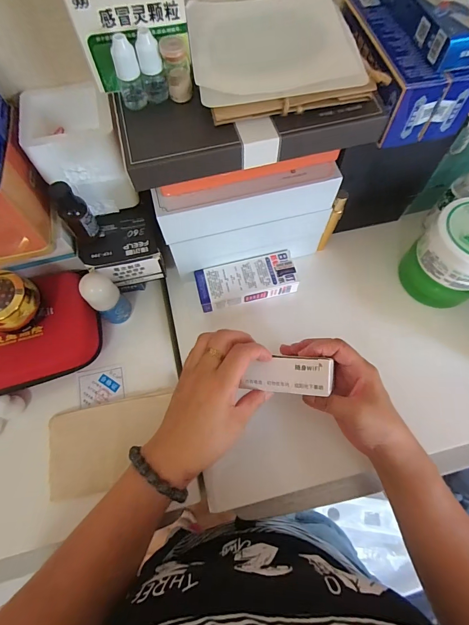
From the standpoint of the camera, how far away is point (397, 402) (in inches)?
17.53

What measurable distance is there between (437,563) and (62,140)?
1.775ft

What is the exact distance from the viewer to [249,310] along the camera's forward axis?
1.535 feet

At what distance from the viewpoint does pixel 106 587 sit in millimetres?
271

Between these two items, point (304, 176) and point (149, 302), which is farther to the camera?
point (149, 302)

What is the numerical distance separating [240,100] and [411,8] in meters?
0.183

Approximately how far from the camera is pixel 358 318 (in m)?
0.471

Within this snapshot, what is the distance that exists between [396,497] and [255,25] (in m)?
0.477

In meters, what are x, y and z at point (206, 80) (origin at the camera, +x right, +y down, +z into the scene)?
(-0.024, -0.196, 0.280)

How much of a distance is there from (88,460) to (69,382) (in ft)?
0.325

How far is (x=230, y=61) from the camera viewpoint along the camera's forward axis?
288mm

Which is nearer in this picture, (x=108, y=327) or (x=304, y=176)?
(x=304, y=176)

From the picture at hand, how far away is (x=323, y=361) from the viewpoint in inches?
12.55

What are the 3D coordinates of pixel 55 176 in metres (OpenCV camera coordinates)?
(-0.185, -0.141, 0.342)

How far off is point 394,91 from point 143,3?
21.8 centimetres

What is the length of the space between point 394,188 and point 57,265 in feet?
1.479

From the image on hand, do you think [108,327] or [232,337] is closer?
[232,337]

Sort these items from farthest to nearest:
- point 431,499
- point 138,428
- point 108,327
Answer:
point 108,327 → point 138,428 → point 431,499

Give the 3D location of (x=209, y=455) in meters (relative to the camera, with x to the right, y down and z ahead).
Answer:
(-0.022, 0.127, 0.293)

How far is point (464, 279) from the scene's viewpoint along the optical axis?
381 millimetres

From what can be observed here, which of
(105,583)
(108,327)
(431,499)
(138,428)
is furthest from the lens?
(108,327)

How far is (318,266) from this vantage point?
48.8 centimetres

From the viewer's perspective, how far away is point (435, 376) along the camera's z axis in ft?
1.440
